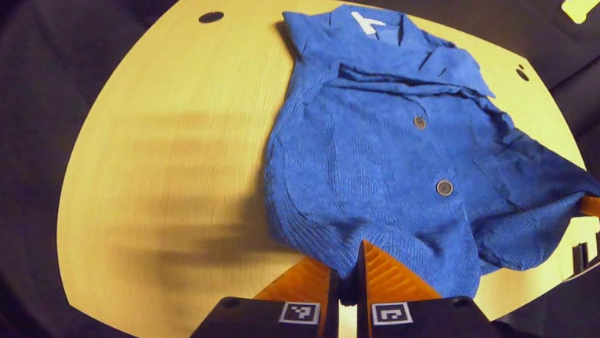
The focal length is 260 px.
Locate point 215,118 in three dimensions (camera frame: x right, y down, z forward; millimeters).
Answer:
(-116, -74, 317)

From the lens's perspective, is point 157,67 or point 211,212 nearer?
point 211,212

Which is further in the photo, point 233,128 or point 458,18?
point 458,18

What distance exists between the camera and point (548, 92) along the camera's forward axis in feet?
1.48

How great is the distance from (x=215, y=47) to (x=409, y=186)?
0.41 meters

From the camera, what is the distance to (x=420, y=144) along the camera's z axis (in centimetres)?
28.8

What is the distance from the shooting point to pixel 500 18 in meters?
0.39

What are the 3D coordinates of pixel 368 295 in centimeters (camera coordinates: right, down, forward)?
(2.5, 5.9, 8.8)

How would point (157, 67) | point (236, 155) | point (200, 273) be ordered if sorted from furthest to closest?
point (157, 67) > point (236, 155) > point (200, 273)

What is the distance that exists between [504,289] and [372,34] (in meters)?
0.54

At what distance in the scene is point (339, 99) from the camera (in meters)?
0.31

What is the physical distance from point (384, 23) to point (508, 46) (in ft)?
1.57

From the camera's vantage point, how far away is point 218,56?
1.230ft

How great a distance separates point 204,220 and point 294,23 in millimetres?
360

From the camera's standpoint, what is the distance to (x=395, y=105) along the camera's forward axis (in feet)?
1.03

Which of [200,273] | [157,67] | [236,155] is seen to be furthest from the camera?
[157,67]

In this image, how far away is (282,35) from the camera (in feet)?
1.32

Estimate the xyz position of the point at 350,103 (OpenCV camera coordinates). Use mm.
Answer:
(64, -97, 310)

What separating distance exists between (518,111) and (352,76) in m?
0.42

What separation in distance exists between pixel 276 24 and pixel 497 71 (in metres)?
0.55

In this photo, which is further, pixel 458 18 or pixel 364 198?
pixel 458 18

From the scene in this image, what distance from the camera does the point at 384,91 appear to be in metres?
0.32

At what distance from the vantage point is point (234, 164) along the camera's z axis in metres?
0.29
